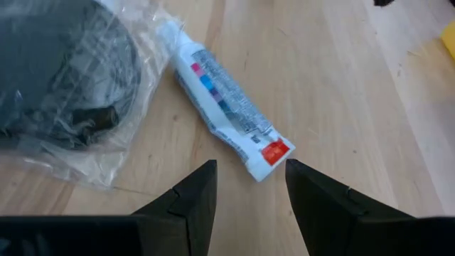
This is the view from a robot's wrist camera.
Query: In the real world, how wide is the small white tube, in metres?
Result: 0.026m
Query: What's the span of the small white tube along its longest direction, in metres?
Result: 0.087m
